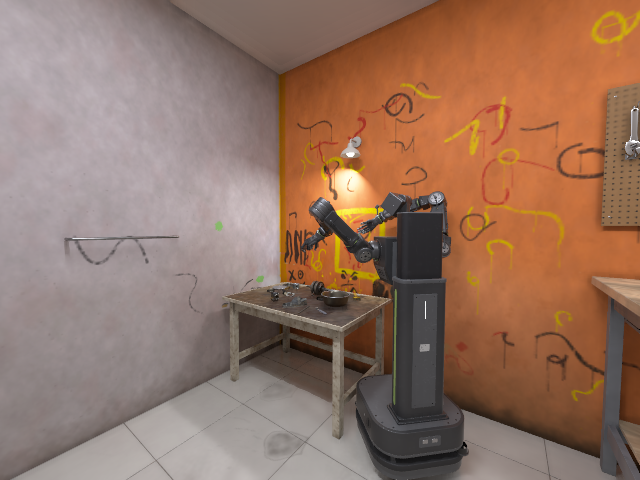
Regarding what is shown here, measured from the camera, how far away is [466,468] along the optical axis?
1.224 meters

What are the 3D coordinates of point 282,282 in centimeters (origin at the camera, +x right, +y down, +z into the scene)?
(-35.1, 39.8, 248.2)

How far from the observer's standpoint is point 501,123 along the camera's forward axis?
1.460 meters

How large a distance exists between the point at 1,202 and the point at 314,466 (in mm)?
1795

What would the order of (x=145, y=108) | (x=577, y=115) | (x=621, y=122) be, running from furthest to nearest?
(x=145, y=108), (x=577, y=115), (x=621, y=122)

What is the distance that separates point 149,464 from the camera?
1241 mm

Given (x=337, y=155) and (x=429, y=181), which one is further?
(x=337, y=155)

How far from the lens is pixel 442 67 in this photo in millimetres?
1623

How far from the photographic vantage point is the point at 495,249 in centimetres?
149.6

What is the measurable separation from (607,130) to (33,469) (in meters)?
3.044

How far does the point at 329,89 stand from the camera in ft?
6.910

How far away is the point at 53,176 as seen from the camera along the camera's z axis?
4.084 feet

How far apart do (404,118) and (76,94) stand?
1.822 m

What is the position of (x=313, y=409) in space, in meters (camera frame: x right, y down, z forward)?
(-0.040, 1.035, 1.619)

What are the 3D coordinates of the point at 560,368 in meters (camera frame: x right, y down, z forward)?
(1.225, 0.654, 1.351)

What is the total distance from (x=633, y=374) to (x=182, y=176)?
2.590 m

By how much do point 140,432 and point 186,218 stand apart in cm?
123.0

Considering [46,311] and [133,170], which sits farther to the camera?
[133,170]

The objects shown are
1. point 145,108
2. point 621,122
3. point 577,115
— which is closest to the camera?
point 621,122

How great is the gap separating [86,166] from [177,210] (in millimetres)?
487

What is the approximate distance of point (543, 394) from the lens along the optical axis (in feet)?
4.572

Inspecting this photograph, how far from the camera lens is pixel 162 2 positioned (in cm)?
160.3
